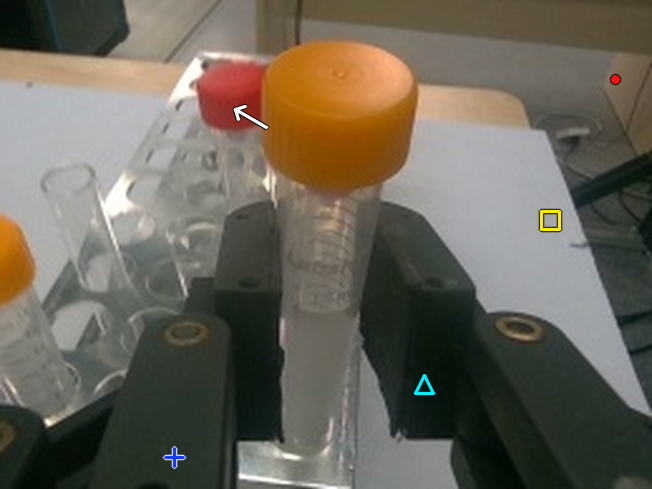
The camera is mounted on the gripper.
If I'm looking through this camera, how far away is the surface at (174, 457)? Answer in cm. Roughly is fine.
5 centimeters

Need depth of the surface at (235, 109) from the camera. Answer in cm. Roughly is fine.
15 centimeters

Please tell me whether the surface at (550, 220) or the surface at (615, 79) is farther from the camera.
The surface at (615, 79)

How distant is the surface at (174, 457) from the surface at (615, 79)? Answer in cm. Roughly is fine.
224 centimeters

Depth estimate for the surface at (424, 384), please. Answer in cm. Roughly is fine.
8 centimeters

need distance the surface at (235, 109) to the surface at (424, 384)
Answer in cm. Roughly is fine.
10 centimeters

